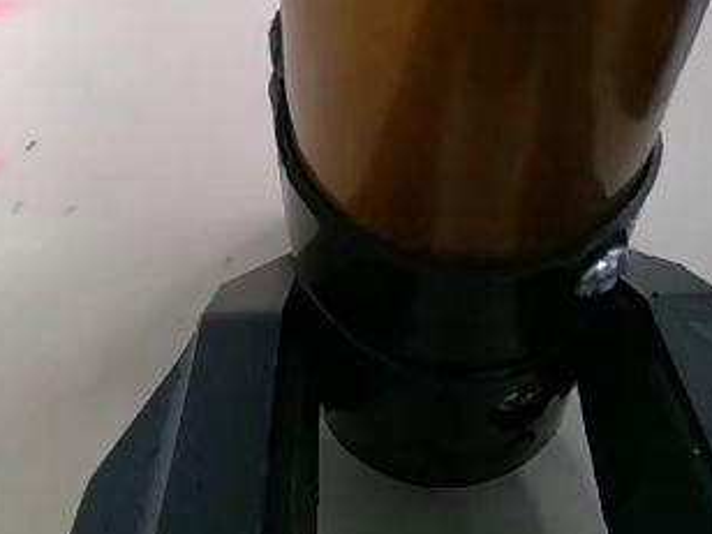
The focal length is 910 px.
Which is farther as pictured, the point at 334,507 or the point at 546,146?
the point at 334,507

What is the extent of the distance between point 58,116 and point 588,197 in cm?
8.3

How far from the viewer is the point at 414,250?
66 millimetres

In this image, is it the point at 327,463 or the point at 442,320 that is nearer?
the point at 442,320

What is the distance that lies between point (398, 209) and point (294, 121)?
0.011 m

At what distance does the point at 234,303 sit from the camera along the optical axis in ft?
0.268

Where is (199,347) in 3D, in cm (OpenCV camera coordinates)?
(-1.3, 0.7, 7.6)

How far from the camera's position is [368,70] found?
2.23 inches

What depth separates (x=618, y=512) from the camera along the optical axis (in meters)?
0.080

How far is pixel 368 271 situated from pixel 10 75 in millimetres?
81

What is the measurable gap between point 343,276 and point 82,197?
54 millimetres

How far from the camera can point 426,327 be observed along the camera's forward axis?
7.1 centimetres

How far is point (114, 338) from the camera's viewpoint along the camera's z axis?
100 mm

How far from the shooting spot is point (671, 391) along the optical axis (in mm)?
69

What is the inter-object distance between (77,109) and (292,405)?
2.67 inches

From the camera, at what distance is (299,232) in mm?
75

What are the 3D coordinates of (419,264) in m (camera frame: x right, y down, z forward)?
(0.005, 0.000, 0.066)

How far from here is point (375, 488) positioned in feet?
0.309

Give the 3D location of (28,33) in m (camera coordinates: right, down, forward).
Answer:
(-0.049, -0.035, 0.132)
